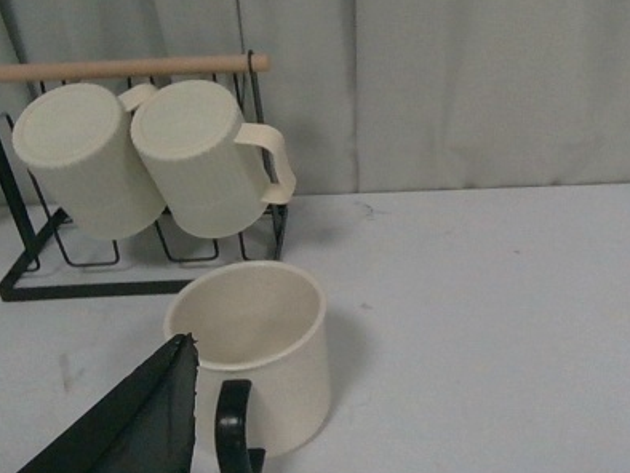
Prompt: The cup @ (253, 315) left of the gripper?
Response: yes

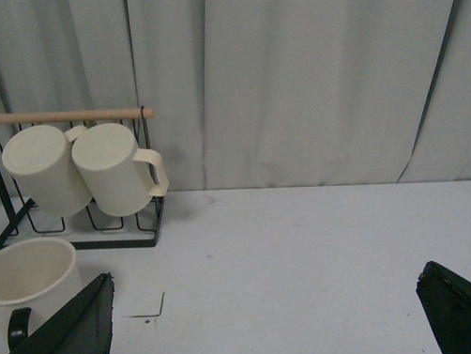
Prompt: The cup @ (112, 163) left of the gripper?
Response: yes

